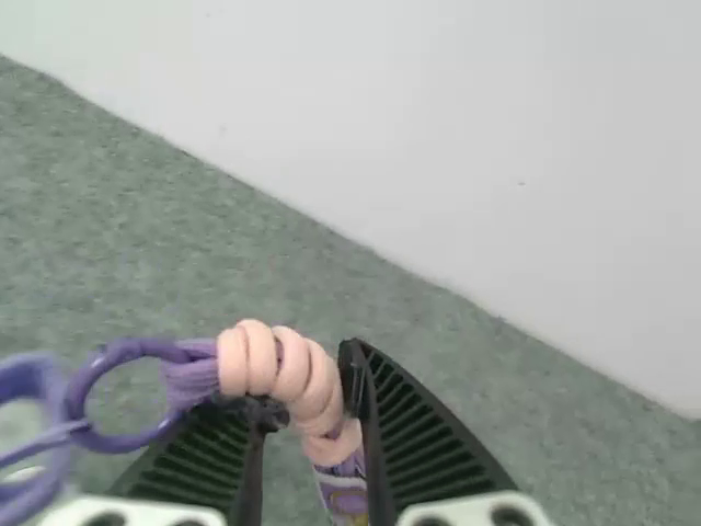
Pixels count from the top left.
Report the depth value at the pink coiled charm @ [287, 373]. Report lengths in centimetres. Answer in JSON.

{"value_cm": 10.4}

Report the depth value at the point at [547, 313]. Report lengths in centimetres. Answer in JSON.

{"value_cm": 47.8}

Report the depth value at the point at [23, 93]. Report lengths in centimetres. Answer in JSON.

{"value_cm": 40.1}

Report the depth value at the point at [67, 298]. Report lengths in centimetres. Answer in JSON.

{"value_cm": 32.0}

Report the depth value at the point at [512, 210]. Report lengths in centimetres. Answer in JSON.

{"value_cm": 40.7}

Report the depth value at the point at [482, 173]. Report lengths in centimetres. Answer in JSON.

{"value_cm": 38.7}

